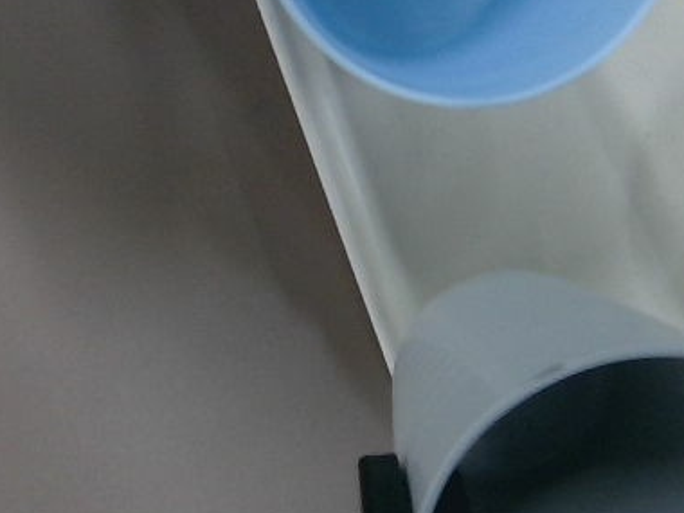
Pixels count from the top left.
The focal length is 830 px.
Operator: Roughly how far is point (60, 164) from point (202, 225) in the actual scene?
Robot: About 0.041m.
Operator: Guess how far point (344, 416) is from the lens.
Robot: Roughly 0.244m.
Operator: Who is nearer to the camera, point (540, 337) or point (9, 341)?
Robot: Going with point (540, 337).
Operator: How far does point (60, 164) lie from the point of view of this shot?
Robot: The depth is 0.221m.
